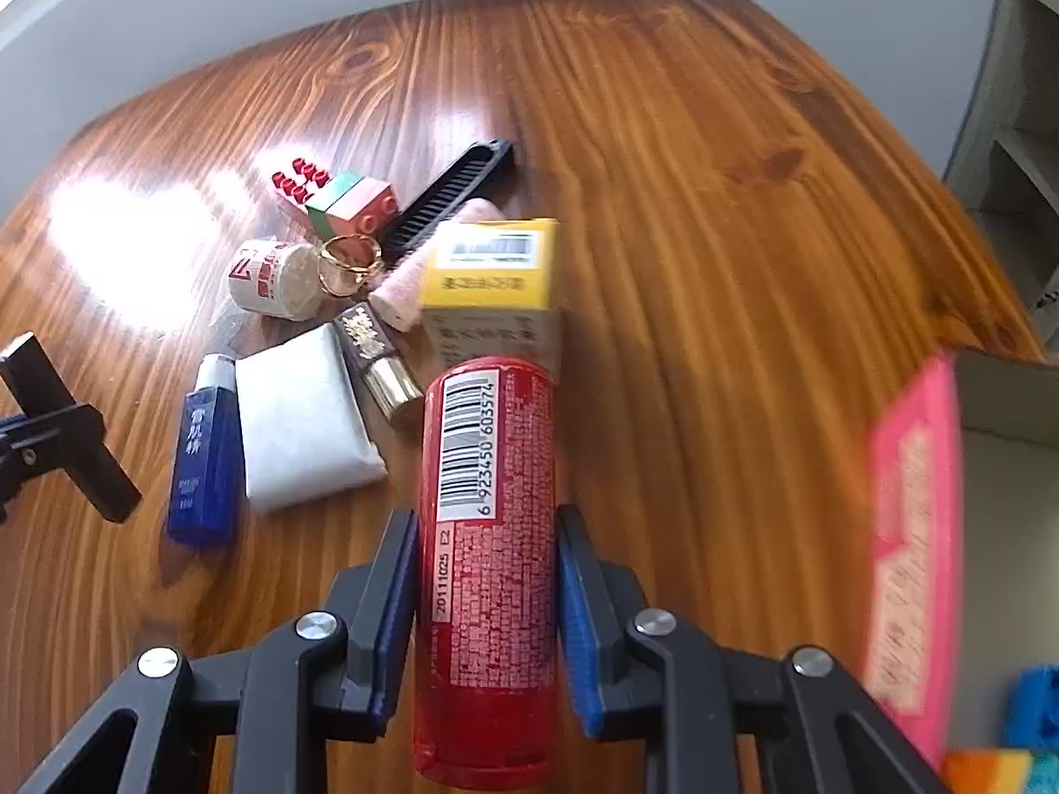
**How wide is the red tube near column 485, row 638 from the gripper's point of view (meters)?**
That'd be about 0.026 m.

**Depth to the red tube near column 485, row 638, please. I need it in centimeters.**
I'd estimate 9.0 cm.

